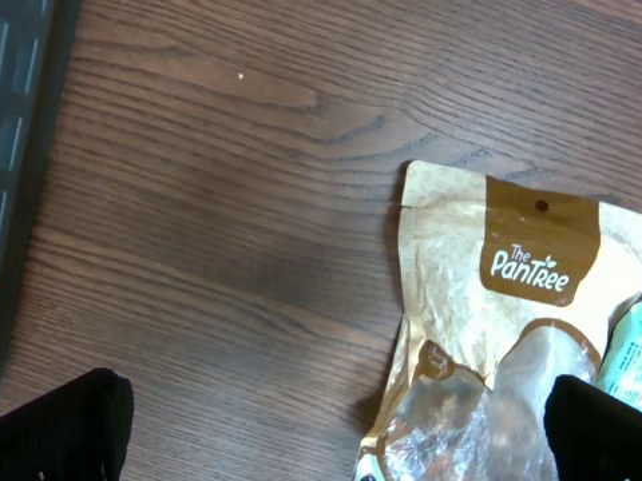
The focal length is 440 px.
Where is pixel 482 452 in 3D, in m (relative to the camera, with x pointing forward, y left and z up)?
(0.232, -0.088, -0.115)

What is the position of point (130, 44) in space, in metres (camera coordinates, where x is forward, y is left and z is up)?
(0.244, 0.106, 0.109)

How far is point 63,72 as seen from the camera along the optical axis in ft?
0.801

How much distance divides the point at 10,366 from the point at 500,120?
331 mm

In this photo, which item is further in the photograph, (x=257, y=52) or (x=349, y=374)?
(x=349, y=374)

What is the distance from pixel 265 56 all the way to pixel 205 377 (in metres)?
0.194

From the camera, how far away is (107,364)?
27.0 centimetres

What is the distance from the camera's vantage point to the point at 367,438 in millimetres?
239

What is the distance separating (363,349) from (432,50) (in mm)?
178

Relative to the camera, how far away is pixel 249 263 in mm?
259

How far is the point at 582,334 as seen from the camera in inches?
9.63

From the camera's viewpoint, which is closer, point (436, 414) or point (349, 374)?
point (436, 414)

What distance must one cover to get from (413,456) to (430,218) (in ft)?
0.421

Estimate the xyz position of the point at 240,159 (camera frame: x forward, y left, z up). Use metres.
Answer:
(0.251, 0.046, 0.046)

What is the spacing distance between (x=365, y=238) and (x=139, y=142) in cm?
14.1

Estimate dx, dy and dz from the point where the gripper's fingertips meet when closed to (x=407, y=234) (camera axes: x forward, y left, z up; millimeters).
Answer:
(132, -44, 37)

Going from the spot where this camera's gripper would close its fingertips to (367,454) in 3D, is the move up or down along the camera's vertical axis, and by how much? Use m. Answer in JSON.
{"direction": "down", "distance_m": 0.085}

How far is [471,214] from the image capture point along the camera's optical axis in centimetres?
22.3

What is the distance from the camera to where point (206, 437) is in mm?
276

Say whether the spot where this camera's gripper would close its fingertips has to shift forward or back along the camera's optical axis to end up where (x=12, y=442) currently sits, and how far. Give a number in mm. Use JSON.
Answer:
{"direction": "back", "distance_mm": 29}

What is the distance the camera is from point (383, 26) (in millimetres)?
239

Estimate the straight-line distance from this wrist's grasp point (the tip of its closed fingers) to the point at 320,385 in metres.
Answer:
0.183

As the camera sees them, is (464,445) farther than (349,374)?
No

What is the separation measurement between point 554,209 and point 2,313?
0.317 metres

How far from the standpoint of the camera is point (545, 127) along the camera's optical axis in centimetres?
24.4
